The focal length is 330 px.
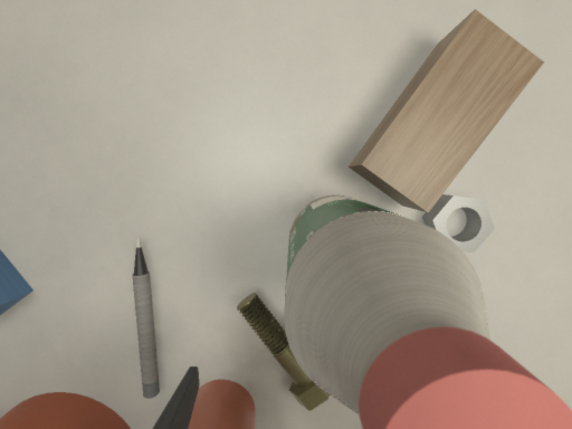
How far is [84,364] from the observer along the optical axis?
22.8 centimetres

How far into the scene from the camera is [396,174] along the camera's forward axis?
0.167 metres

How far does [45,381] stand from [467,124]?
31.4cm

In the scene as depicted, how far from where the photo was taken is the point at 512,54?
159mm

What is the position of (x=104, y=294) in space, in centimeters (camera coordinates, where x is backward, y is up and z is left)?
(-22.2, -5.4, 12.3)

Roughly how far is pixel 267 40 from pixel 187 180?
0.100 m

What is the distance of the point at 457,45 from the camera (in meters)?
0.159

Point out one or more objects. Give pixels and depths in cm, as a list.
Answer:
- pen (145, 325): 21.3 cm
- nut (474, 221): 20.1 cm
- bolt (280, 351): 20.3 cm
- block (446, 112): 16.3 cm
- bottle (393, 298): 7.0 cm

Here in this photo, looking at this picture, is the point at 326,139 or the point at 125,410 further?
the point at 125,410

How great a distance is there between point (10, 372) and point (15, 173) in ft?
0.459

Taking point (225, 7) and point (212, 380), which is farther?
point (212, 380)

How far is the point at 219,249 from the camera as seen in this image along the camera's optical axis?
21.6 centimetres

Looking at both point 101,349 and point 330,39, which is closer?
point 330,39

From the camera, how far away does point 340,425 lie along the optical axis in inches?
9.01

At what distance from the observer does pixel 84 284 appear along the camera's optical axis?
0.725 ft

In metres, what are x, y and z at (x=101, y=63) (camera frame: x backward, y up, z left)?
(-0.204, 0.095, 0.116)

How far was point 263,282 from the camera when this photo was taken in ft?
0.716

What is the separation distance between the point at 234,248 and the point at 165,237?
4.6cm
